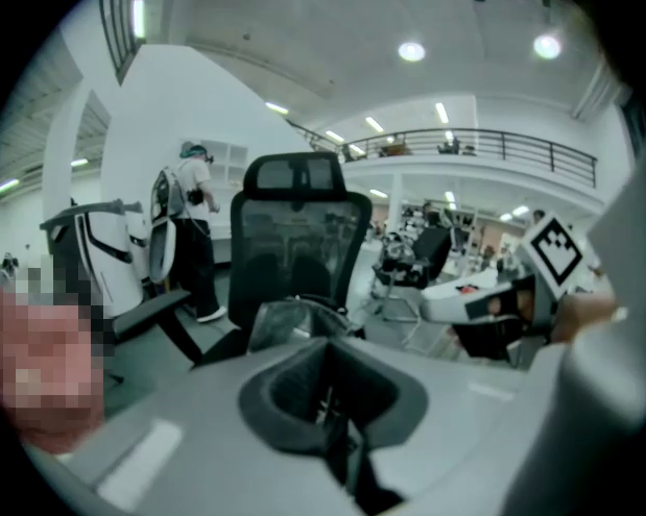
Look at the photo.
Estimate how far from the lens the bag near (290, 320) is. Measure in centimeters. Approximately 32.3 centimeters.
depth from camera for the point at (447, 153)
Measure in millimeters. Approximately 2929 millimeters.
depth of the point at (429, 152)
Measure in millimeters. Approximately 3508 millimeters.
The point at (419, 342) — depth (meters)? Approximately 1.180 meters.
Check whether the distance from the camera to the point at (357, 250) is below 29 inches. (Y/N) Y.
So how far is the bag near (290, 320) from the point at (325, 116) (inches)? Approximately 259.2 inches.
